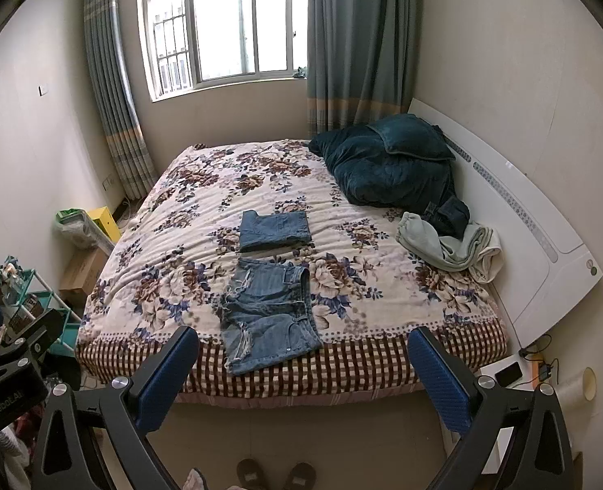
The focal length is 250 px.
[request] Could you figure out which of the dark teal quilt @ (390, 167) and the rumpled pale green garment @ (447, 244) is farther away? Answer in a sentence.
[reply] When the dark teal quilt @ (390, 167) and the rumpled pale green garment @ (447, 244) are compared by camera distance, the farther is the dark teal quilt.
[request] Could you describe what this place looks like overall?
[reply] It is a small bedroom with a large bed covered in a flowery spread, placed near a window with long curtains. Some denim clothing is laid out in the middle of the bed, and a dark bundle of bedding is heaped near the headboard. Dark gripper arms with blue pads reach in from the bottom of the view.
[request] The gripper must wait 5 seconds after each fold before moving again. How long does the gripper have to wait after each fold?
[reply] It has to wait 5 seconds after each fold.
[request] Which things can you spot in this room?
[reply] I can see a bed with a floral cover, denim clothes, dark teal bedding, a pale garment, curtains, a window, a cardboard box and a green rack.
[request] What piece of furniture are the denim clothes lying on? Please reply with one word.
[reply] Bed
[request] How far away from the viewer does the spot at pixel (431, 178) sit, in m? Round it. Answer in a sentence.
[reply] From the viewpoint of this photo, the spot at pixel (431, 178) is 1.11m away.
